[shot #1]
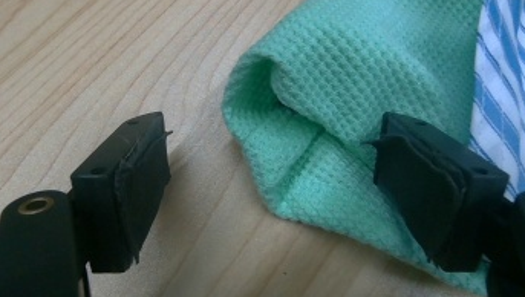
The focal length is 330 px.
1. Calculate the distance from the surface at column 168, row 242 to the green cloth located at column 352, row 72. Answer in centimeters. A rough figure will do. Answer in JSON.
{"value_cm": 7}
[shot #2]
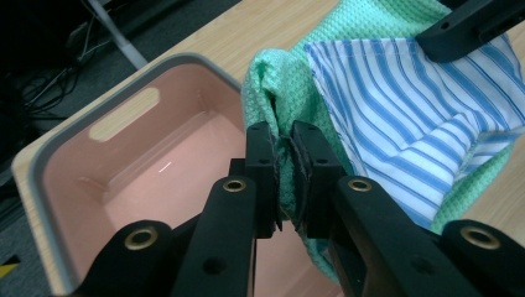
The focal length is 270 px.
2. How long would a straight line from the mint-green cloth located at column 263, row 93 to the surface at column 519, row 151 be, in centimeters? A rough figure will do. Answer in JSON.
{"value_cm": 29}
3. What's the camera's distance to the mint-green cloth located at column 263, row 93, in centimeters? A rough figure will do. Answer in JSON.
{"value_cm": 10}
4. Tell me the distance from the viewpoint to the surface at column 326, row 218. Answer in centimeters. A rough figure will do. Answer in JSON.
{"value_cm": 8}
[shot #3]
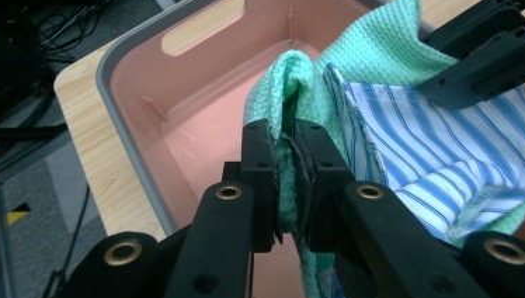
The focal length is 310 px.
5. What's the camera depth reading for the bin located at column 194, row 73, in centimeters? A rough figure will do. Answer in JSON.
{"value_cm": 29}
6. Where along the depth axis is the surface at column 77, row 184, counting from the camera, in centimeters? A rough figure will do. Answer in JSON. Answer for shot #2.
{"value_cm": 28}
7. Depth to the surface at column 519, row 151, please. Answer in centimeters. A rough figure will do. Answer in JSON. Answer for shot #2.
{"value_cm": 26}
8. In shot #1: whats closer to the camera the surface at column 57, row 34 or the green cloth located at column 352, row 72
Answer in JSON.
{"value": "green cloth located at column 352, row 72"}
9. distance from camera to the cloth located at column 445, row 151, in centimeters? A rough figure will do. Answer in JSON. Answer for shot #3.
{"value_cm": 12}
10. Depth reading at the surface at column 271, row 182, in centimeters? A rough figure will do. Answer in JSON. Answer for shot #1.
{"value_cm": 9}
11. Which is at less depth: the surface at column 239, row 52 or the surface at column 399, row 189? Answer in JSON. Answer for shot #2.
{"value": "surface at column 399, row 189"}
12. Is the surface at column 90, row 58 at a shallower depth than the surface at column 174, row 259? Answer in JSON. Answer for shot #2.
{"value": false}
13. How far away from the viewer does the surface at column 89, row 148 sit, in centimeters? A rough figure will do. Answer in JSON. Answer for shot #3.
{"value_cm": 30}
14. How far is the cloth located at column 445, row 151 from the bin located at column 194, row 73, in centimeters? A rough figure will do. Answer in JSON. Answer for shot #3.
{"value_cm": 23}
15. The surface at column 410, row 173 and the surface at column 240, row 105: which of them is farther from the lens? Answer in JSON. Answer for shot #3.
{"value": "surface at column 240, row 105"}
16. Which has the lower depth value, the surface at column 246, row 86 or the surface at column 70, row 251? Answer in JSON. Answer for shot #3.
{"value": "surface at column 246, row 86"}
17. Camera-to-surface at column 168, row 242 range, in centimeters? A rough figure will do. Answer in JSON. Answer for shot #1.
{"value_cm": 10}
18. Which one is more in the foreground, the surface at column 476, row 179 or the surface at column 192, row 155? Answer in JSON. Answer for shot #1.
{"value": "surface at column 476, row 179"}
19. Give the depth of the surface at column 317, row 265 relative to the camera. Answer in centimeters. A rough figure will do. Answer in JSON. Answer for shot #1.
{"value_cm": 10}
